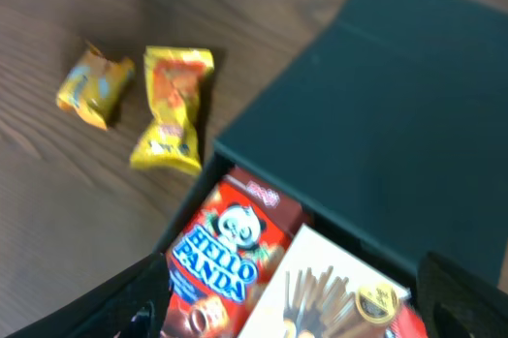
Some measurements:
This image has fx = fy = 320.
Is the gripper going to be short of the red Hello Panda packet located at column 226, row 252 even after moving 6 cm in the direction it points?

Yes.

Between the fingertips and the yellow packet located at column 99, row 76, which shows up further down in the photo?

The fingertips.

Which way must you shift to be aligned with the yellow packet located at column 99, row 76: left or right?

left

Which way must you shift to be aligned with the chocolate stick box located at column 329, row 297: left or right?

right

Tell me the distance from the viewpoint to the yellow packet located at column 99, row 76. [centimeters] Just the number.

30.8

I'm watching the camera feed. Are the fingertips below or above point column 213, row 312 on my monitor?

Above.

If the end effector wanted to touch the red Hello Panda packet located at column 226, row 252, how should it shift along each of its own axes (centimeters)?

4.3 to the left, 7.3 down, 9.6 forward

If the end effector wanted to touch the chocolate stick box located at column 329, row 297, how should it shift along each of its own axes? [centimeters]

2.5 to the right, 8.9 down, 7.3 forward

